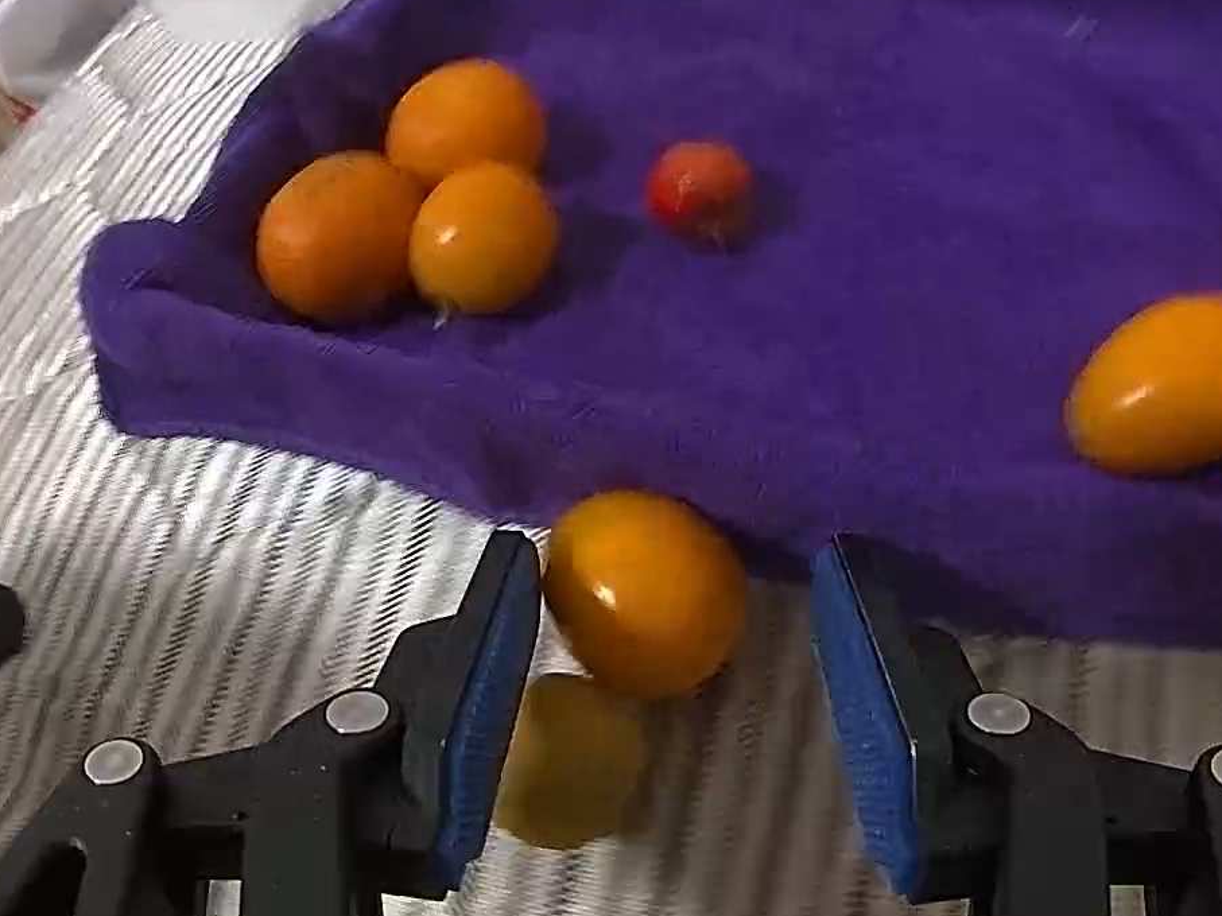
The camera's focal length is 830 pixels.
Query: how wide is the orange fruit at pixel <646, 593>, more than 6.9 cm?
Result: no
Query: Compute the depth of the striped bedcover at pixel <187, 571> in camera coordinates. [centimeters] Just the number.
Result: 15.6
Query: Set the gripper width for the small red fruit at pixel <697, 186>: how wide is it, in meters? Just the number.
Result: 0.023
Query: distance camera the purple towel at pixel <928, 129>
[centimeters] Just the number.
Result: 20.4
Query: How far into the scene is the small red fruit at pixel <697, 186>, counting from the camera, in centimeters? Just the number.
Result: 17.5
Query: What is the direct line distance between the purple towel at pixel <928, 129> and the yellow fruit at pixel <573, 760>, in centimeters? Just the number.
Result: 17.0
